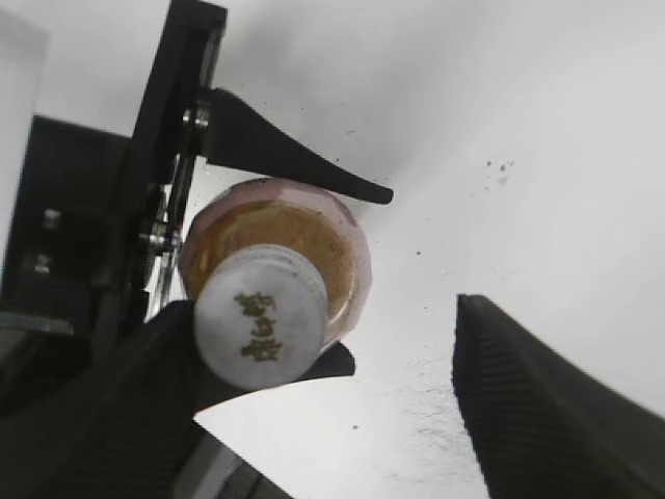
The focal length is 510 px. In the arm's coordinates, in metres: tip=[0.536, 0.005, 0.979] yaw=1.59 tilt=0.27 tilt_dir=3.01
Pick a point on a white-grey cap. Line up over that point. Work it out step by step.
White-grey cap: pixel (261, 329)
Going straight down, the gripper lands at: (330, 337)
Error right in the image ~ -0.016 m
Error up in the image ~ 0.003 m
Image right, in the arm's axes = (cos(yaw), sin(yaw)) = (cos(1.59), sin(1.59)) = (-0.019, 1.000)
Image up, in the arm's axes = (-sin(yaw), cos(yaw)) = (-1.000, -0.019)
Move = error right * image right + error up * image up = -0.016 * (-0.019, 1.000) + 0.003 * (-1.000, -0.019) = (-0.003, -0.016) m
New position = tip + move = (0.536, 0.005) + (-0.003, -0.016) = (0.533, -0.011) m
Length of the move = sqrt((-0.003)**2 + (-0.016)**2) = 0.016 m
Lined up before moving (within 0.02 m)? 0.016 < 0.02, so yes
